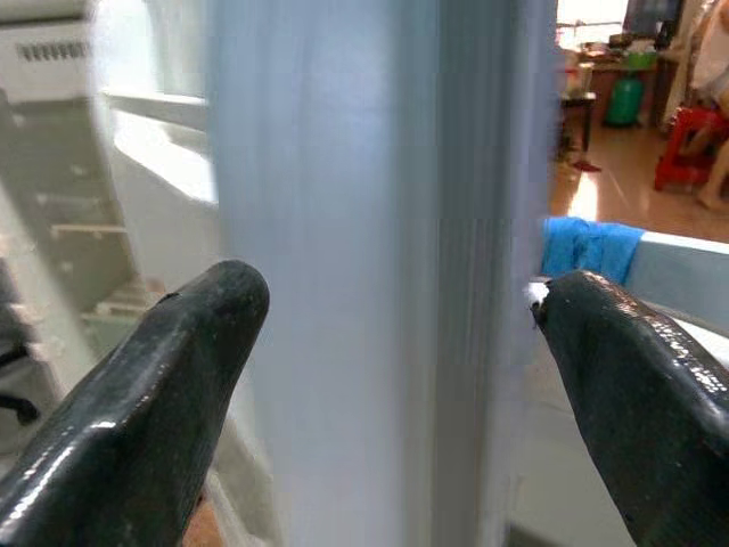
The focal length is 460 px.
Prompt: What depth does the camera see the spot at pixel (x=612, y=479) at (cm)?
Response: approx. 7.6 centimeters

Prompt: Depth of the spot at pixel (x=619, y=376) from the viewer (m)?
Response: approx. 0.073 meters

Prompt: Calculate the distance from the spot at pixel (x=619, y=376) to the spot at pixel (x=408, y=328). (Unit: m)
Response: approx. 0.102 meters

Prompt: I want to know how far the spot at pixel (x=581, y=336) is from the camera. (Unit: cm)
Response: approx. 8.4 centimeters

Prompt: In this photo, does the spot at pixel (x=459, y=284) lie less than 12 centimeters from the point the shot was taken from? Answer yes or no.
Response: no

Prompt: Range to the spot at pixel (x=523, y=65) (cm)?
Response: approx. 12.2 centimeters

